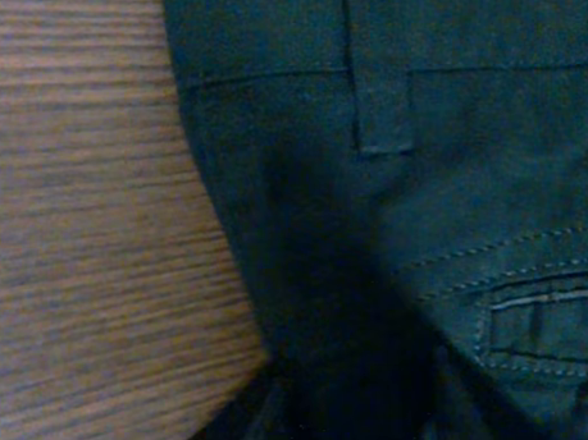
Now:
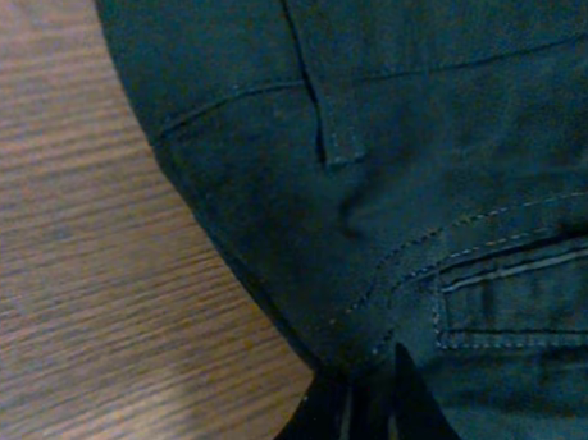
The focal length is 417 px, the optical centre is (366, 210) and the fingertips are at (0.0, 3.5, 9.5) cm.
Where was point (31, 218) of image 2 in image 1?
[22, 154]
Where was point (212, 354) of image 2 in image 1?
[214, 349]
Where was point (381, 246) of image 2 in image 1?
[419, 249]
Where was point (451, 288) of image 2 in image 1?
[500, 306]
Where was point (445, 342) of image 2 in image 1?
[484, 359]
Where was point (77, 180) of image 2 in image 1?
[87, 118]
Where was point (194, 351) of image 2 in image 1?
[194, 342]
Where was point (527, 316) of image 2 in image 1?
[572, 344]
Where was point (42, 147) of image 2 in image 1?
[49, 70]
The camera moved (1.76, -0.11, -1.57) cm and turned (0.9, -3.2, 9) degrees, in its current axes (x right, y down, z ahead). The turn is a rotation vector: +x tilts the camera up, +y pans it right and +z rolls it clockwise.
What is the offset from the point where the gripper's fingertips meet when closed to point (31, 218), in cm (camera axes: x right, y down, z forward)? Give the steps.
Match in image 1: (22, 154)
Lens distortion: small
Without the rotation = (22, 154) rotated by (-0.9, 3.2, -9) degrees = (56, 213)
Shift in x = 56 − 31 = 25 px
Pixels from centre = 56 − 366 = -310 px
Depth = (focal length × move right − pixels from centre × move ahead) / shift = (417 × 1.76 − (-310) × (-1.57)) / 25 = (733.92 − 486.7) / 25 = 247.22 / 25 = 9.9 cm
Right of the camera = (x − centre x) × depth / focal length = (31 − 366) × 9.9 / 417 = -8.0 cm
Down from the camera = (y − centre y) × depth / focal length = (218 − 210) × 9.9 / 417 = 0.2 cm
Offset = (right, down, depth) − fingertips = (-8.0, 0.2, 9.9) − (0.0, 3.5, 9.5) = (-8.0, -3.3, 0.4) cm
Between the fingers? no
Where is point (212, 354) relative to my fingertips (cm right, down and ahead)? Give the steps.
Match in image 1: (214, 349)
Lens distortion: small
Without the rotation = (214, 349) rotated by (-0.9, 3.2, -9) degrees = (263, 374)
Shift in x = 263 − 212 = 51 px
Pixels from centre = 263 − 366 = -103 px
Depth = (focal length × move right − pixels from centre × move ahead) / shift = (417 × 1.76 − (-103) × (-1.57)) / 51 = (733.92 − 161.71) / 51 = 572.21 / 51 = 11.2 cm
Right of the camera = (x − centre x) × depth / focal length = (212 − 366) × 11.2 / 417 = -4.1 cm
Down from the camera = (y − centre y) × depth / focal length = (354 − 210) × 11.2 / 417 = 3.9 cm
Offset = (right, down, depth) − fingertips = (-4.1, 3.9, 11.2) − (0.0, 3.5, 9.5) = (-4.1, 0.4, 1.7) cm
Between the fingers? maybe
